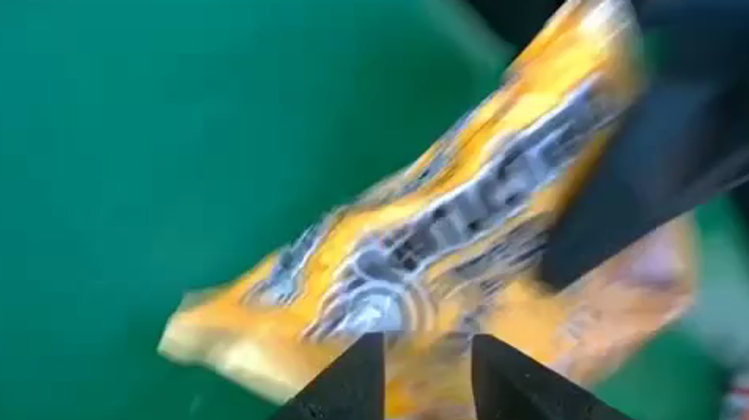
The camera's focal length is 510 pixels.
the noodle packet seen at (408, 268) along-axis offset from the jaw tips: 1 centimeter
